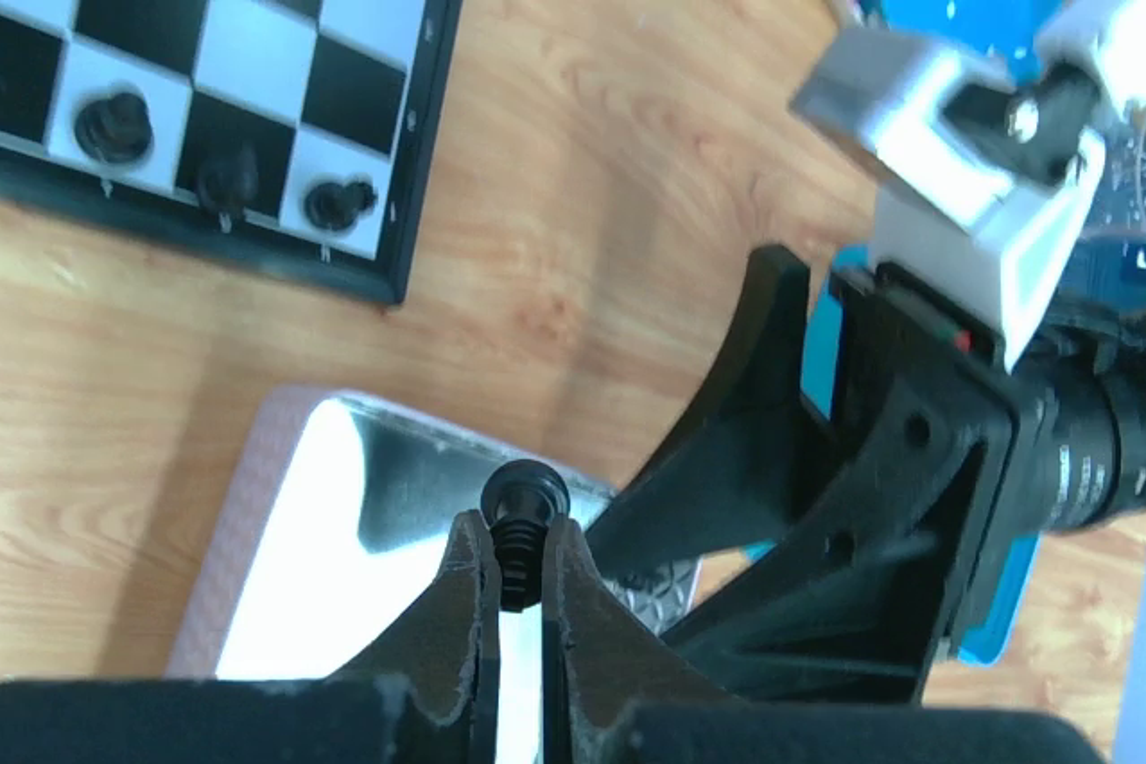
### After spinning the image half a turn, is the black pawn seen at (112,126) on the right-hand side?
Yes

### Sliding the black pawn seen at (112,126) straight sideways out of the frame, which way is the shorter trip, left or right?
Left

